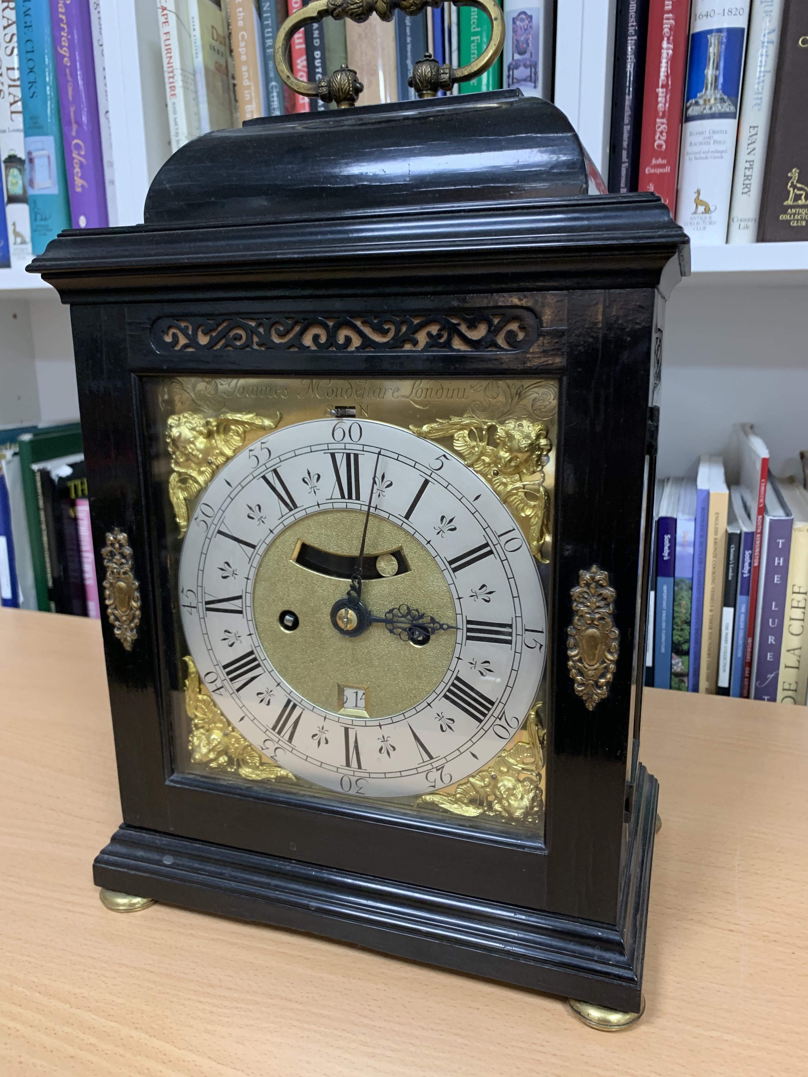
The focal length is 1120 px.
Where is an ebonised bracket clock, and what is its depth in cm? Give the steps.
Position in the image: (379, 533)
Opposite edges: (342, 111), (417, 955)
Apparent size = √((417 − 342)² + (955 − 111)²) = 847 px
Physical size ≈ 33.4 cm
Distance = focal length × physical size / apparent size = 1120 × 33.4 / 847 = 44.2 cm
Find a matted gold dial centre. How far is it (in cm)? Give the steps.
Position in the image: (317, 596)
Opposite edges: (282, 531), (422, 699)
Apparent size = √((422 − 282)² + (699 − 531)²) = 219 px
Physical size ≈ 8.9 cm
Distance = focal length × physical size / apparent size = 1120 × 8.9 / 219 = 45.5 cm
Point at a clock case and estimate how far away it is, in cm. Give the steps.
Position in the image: (399, 258)
Opposite edges: (360, 110), (438, 963)
Apparent size = √((438 − 360)² + (963 − 110)²) = 857 px
Physical size ≈ 33.1 cm
Distance = focal length × physical size / apparent size = 1120 × 33.1 / 857 = 43.3 cm
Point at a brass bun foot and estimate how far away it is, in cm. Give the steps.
Position in the image: (604, 1016)
Opposite edges: (572, 1011), (638, 1020)
Apparent size = √((638 − 572)² + (1020 − 1011)²) = 67 px
Physical size ≈ 2.6 cm
Distance = focal length × physical size / apparent size = 1120 × 2.6 / 67 = 43.5 cm
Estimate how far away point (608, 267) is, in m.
0.387
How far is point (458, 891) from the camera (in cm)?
46.0
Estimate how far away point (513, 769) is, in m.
0.451
